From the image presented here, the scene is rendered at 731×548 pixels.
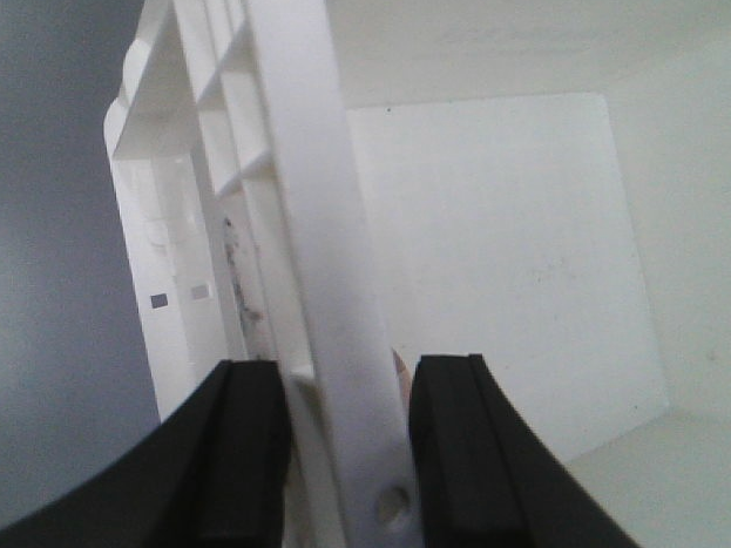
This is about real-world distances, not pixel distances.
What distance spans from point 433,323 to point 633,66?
0.733 feet

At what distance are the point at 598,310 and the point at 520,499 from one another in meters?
0.388

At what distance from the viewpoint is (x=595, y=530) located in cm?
6.7

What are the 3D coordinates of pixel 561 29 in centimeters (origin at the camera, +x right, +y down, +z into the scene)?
(10.4, -13.0, 30.8)

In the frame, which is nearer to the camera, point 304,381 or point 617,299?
point 304,381

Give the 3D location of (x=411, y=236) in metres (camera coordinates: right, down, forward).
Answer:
(0.029, -0.024, 0.367)

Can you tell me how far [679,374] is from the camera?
44.1 cm

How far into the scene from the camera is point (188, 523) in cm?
7.3

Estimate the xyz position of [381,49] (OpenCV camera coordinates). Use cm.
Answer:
(0.8, -10.7, 27.3)

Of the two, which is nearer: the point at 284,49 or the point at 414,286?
the point at 284,49

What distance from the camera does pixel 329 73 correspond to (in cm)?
9.7

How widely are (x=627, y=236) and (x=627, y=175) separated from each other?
0.152 feet

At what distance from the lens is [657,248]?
0.436 metres

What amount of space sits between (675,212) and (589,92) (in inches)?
4.26

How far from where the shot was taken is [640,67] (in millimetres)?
402

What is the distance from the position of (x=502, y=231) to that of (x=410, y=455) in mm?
319

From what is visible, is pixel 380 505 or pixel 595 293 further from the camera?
pixel 595 293

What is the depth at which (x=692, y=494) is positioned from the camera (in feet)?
1.108

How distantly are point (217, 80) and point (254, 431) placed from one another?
2.99 inches

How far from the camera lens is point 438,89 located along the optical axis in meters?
0.354

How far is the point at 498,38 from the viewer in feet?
0.973
